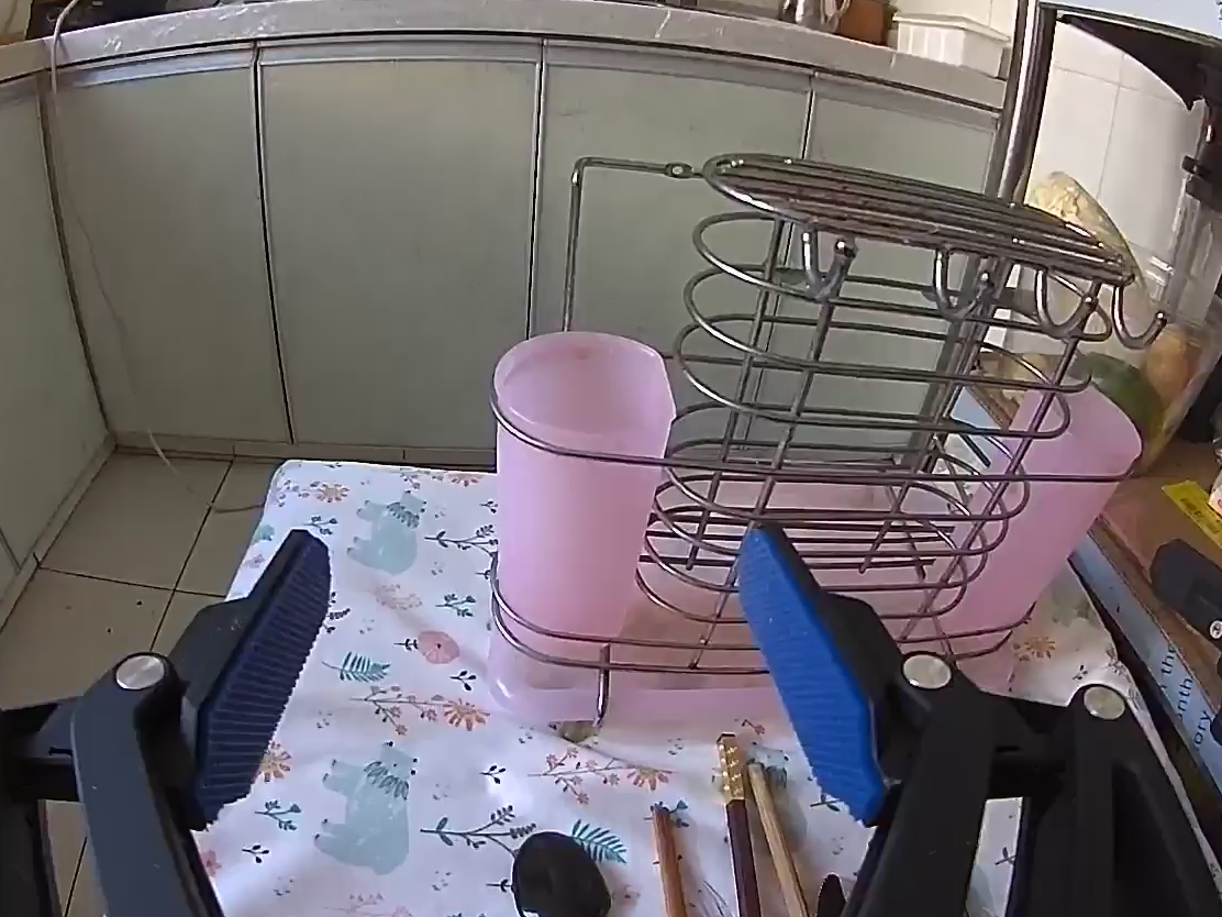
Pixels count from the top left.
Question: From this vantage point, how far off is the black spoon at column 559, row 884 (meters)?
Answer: 0.198 meters

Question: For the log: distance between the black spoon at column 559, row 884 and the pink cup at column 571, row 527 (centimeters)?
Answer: 14.3 centimeters

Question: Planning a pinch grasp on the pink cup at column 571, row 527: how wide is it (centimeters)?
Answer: 5.5 centimeters

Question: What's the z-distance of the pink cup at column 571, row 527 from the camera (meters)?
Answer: 0.224 meters

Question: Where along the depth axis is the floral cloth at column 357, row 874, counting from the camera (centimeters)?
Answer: 20.0 centimeters

